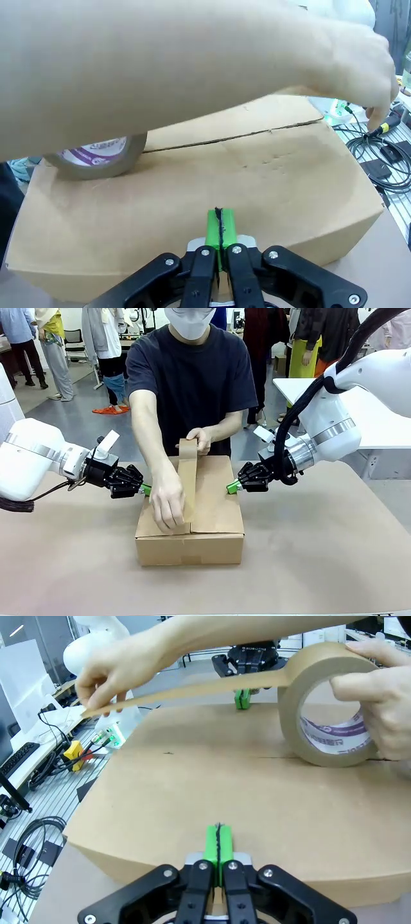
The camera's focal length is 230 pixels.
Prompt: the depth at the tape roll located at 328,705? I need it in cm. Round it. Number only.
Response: 29

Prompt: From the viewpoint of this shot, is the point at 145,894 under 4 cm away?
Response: No.

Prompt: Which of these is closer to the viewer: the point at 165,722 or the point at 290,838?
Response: point at 290,838

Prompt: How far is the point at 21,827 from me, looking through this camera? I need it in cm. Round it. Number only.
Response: 55

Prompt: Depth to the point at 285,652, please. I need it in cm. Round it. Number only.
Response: 326

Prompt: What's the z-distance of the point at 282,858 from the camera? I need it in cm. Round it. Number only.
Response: 15

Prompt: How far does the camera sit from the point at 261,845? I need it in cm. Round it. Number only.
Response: 16

